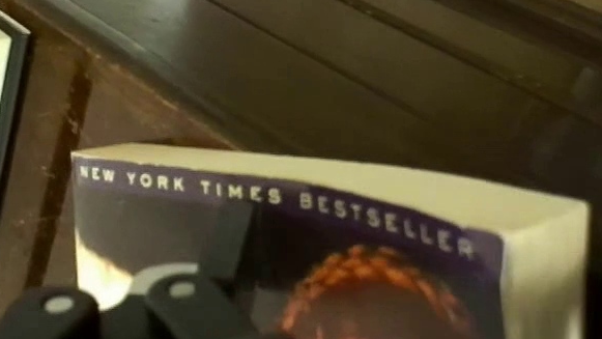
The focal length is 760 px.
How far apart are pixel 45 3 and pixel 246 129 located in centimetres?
8.9

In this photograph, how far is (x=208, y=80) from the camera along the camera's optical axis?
240 mm

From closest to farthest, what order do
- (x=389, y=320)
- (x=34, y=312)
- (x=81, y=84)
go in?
(x=34, y=312)
(x=389, y=320)
(x=81, y=84)

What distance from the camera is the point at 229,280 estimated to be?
0.426 feet

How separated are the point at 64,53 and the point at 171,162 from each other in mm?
88

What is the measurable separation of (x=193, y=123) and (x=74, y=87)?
5.1cm

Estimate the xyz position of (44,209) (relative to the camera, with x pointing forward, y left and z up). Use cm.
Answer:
(25.2, 8.7, -1.4)

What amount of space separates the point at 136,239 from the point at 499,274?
84mm

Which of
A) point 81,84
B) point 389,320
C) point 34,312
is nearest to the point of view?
point 34,312

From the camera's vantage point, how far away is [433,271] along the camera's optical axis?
0.14 metres

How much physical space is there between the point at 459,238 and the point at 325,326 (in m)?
0.04

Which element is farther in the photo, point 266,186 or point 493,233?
point 266,186

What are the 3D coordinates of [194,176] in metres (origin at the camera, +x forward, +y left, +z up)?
(0.161, 0.023, -0.002)

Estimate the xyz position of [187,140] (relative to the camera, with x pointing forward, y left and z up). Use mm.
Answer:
(207, 32, 8)

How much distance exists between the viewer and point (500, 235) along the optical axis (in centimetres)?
12.7

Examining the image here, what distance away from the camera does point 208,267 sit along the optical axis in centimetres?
13.1

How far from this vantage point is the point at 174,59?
24.5 centimetres

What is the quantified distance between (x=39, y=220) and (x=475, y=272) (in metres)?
0.17

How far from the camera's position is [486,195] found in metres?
0.14

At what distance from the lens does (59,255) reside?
25.1 centimetres

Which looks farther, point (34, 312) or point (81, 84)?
point (81, 84)

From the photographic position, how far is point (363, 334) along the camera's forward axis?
0.484 feet
